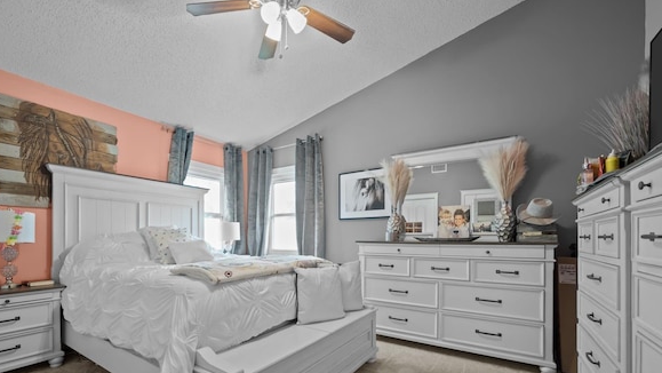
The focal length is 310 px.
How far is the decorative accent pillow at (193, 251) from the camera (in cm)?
272.7
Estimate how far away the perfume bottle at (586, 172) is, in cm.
178.2
